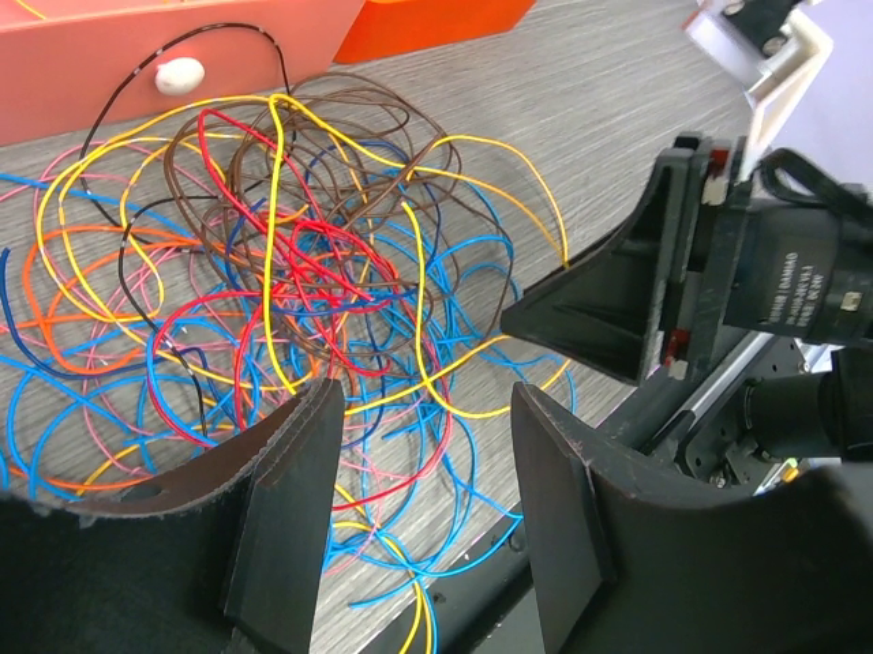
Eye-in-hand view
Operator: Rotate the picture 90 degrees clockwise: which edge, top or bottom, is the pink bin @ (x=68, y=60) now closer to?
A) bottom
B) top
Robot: B)
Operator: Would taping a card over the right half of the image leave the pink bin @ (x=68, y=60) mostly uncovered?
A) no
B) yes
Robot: B)
